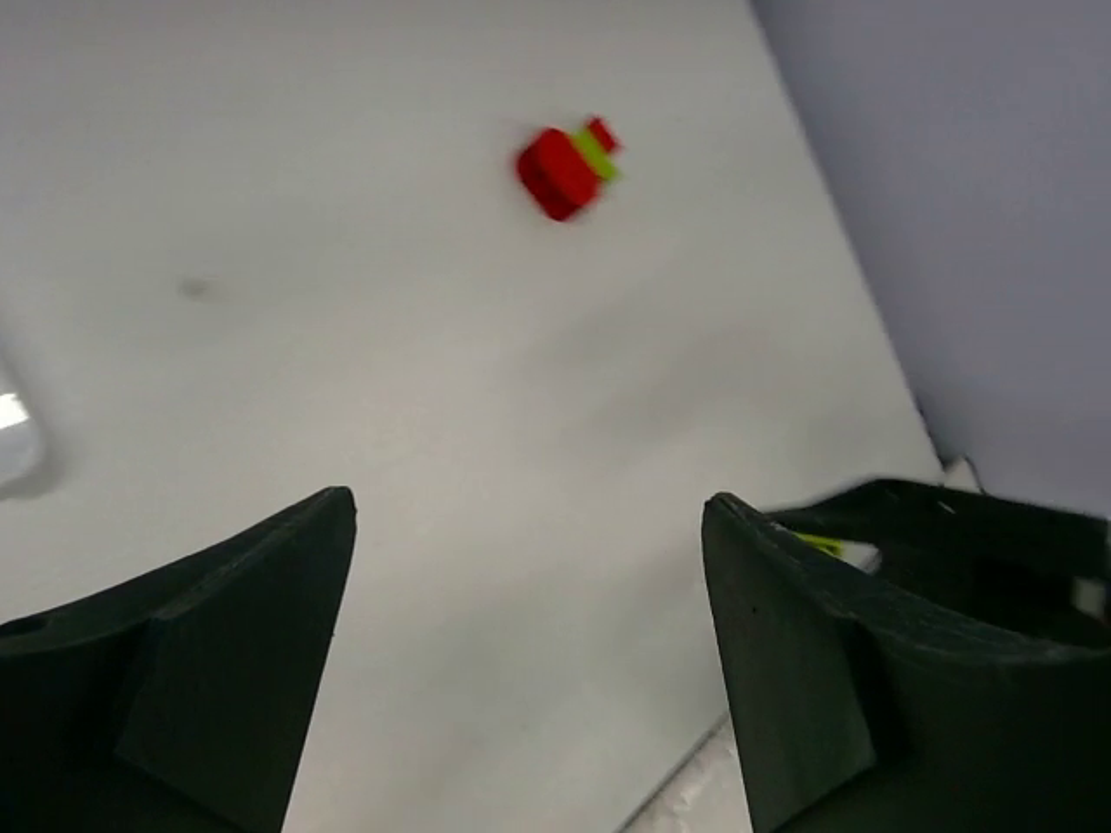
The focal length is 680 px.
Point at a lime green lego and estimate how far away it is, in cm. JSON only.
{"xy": [584, 139], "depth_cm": 50.0}
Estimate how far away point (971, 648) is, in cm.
6.6
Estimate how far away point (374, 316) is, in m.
0.428
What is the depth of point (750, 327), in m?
0.618
